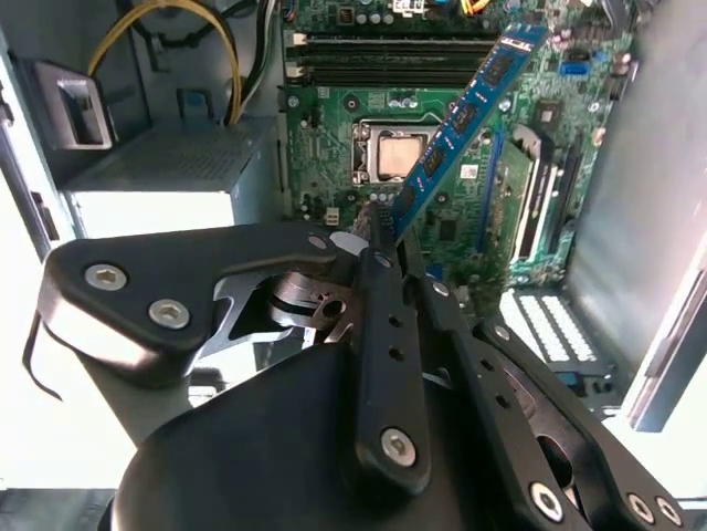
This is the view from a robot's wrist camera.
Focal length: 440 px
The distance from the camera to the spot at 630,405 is 27.0 cm.
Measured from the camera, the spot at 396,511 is 6.3 cm away.
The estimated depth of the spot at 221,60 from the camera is 31.9 cm.
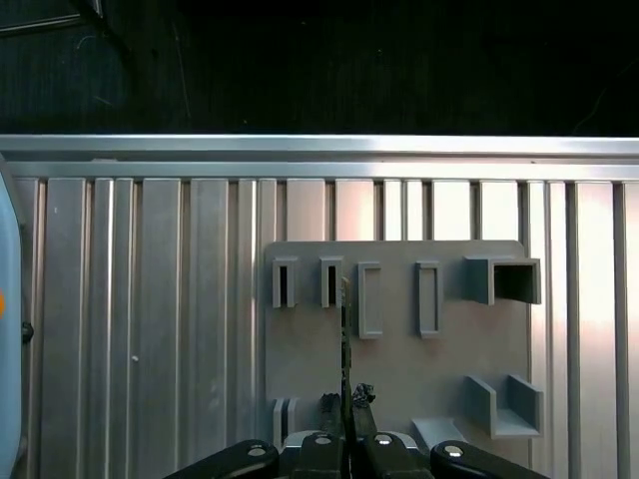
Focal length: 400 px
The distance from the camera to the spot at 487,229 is 32.2 cm.
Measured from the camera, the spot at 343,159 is 32.6 cm away.
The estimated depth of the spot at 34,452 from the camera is 32.4 cm.
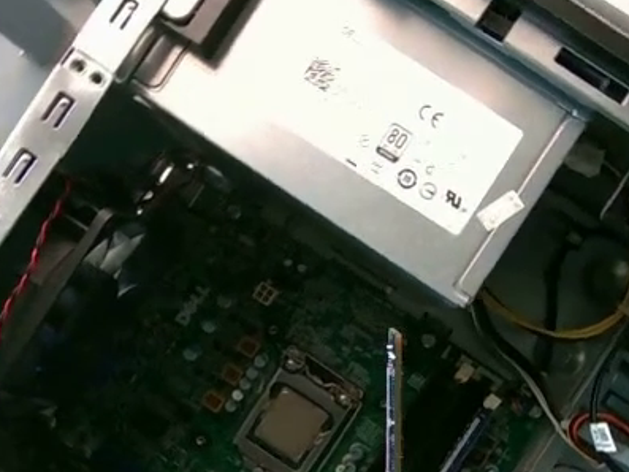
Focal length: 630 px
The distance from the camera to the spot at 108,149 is 24.1 cm.
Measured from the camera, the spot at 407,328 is 35.2 cm away.
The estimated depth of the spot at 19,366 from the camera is 22.9 cm.
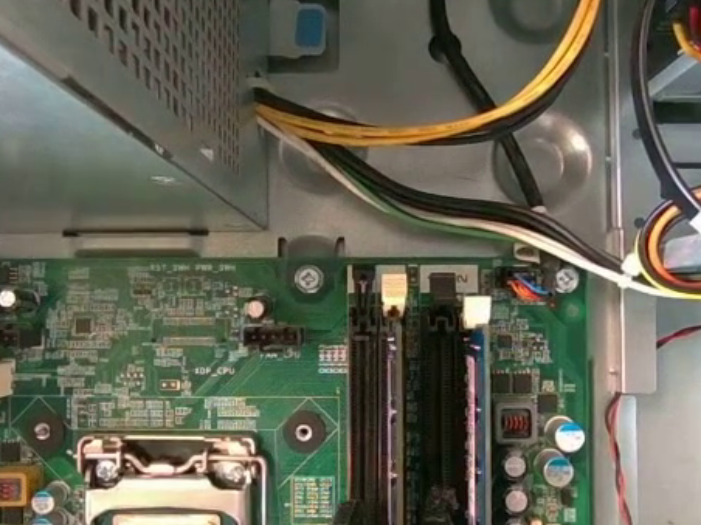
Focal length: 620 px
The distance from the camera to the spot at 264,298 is 17.3 cm.
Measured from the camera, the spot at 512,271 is 16.9 cm away.
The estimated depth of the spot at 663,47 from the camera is 16.2 cm.
